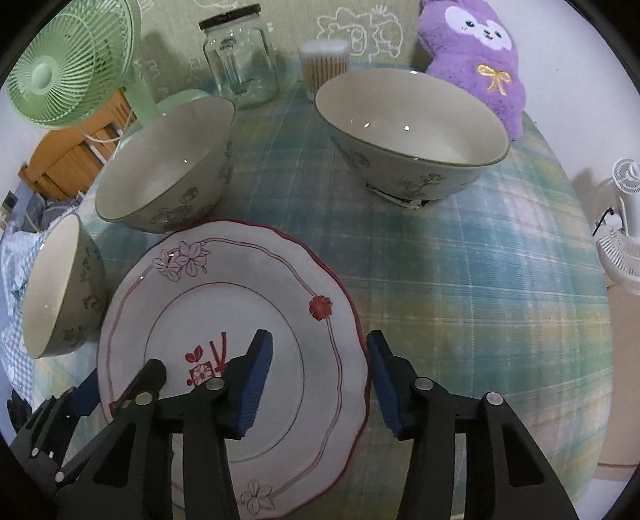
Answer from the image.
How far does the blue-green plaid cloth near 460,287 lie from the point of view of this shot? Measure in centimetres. 14.1
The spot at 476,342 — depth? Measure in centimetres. 12.7
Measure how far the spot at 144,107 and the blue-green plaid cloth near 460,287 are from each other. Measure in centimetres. 43.4
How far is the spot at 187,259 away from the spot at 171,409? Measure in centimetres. 10.2
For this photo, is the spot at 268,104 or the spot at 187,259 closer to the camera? spot at 187,259
